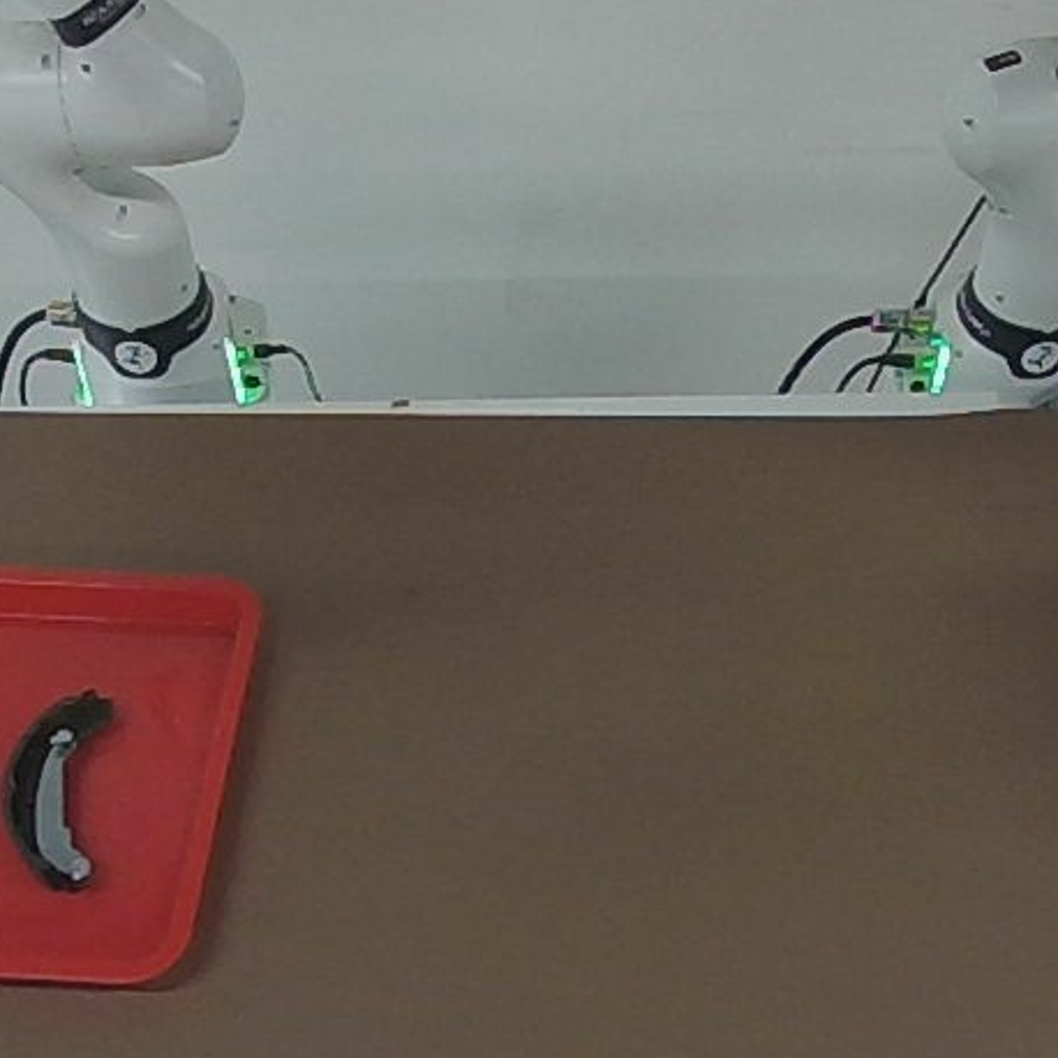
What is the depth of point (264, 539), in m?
1.158
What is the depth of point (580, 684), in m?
1.078
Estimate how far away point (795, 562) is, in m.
1.155
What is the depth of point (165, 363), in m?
1.285
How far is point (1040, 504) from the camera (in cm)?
118.7
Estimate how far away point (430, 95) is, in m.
1.672
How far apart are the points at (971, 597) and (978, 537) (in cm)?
6.4
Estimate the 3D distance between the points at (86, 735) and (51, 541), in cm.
21.3
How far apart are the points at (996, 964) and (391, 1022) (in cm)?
40.3
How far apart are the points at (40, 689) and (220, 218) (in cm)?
94.7
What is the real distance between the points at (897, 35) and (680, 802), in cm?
107.1
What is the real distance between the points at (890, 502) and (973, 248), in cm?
28.8
